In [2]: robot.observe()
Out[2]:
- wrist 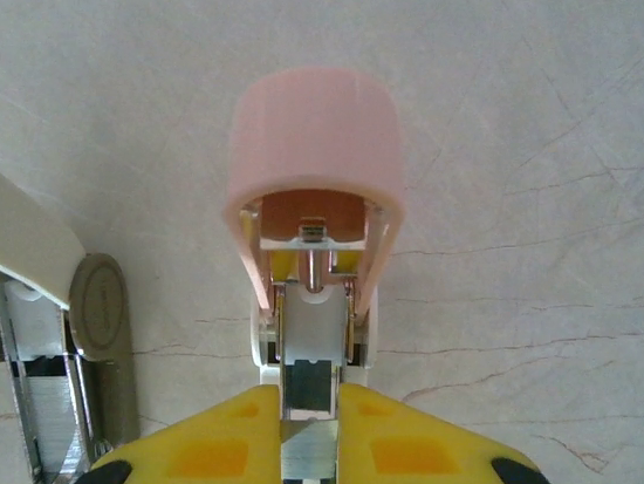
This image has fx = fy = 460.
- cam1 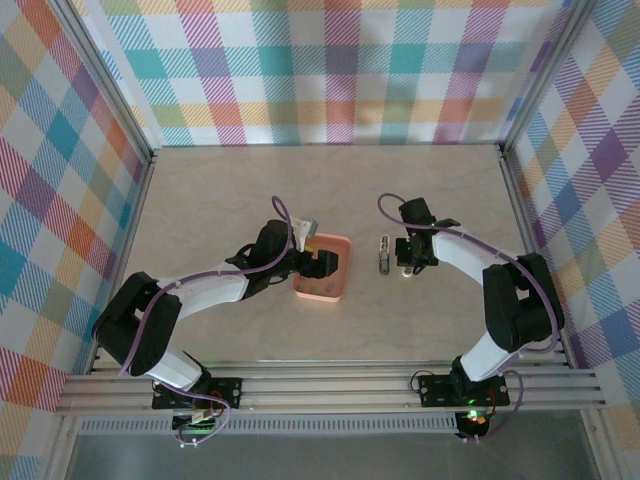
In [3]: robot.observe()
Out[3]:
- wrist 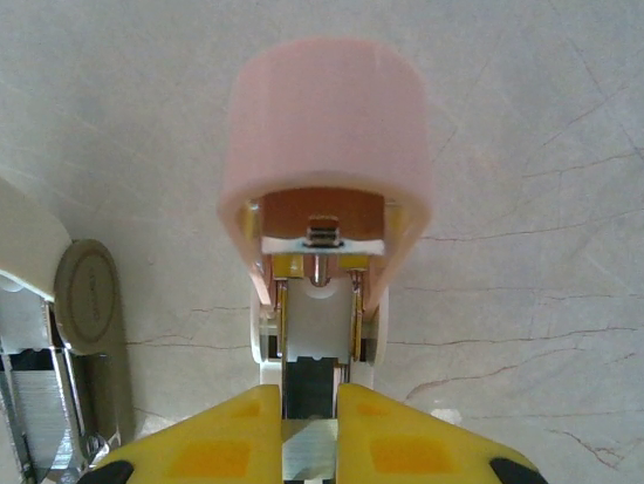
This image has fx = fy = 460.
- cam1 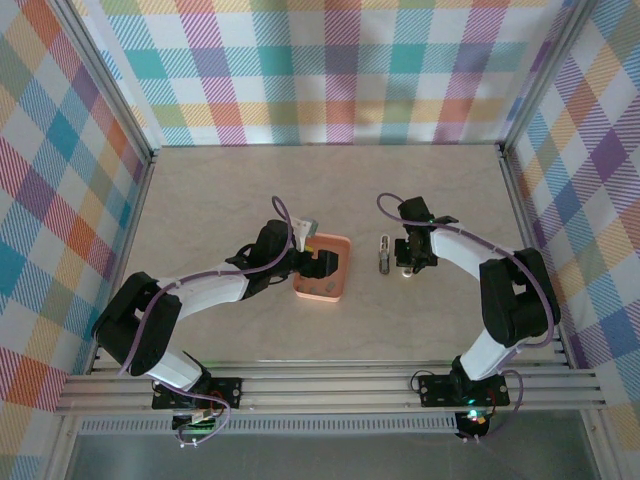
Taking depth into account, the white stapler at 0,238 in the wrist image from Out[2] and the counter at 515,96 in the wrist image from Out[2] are 11.6 cm apart.
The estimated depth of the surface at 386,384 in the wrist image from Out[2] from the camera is 12.6 cm.
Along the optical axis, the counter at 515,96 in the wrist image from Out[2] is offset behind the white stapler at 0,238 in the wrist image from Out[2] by 4.0 cm.
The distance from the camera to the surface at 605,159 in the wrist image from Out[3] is 10.9 cm.
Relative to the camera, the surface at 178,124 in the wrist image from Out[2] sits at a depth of 11.6 cm.
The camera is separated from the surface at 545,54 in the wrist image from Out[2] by 11.4 cm.
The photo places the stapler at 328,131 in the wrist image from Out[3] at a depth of 4.1 cm.
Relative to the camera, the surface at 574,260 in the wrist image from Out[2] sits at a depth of 12.1 cm.
